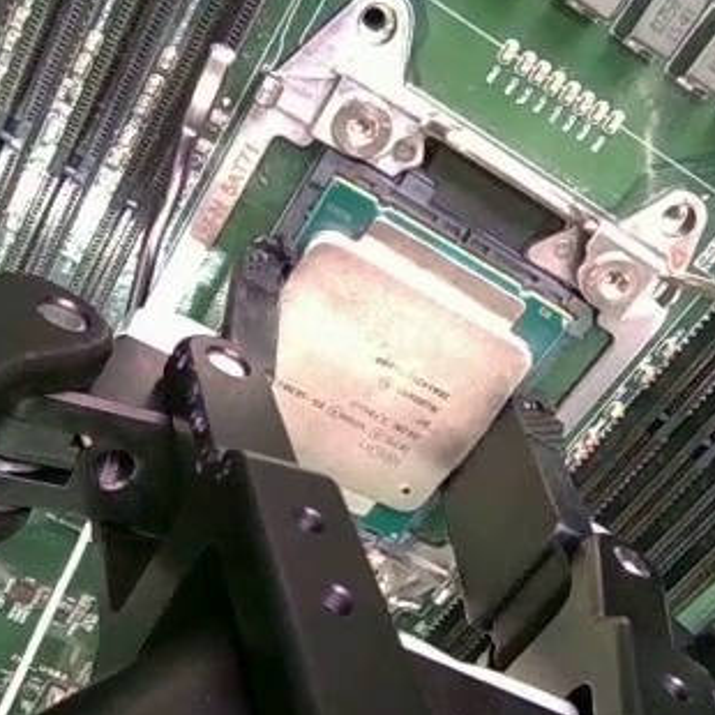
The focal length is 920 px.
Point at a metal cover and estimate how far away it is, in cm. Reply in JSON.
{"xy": [400, 360], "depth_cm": 14.7}
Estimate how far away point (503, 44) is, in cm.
13.0
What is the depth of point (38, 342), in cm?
9.9
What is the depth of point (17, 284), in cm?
10.6
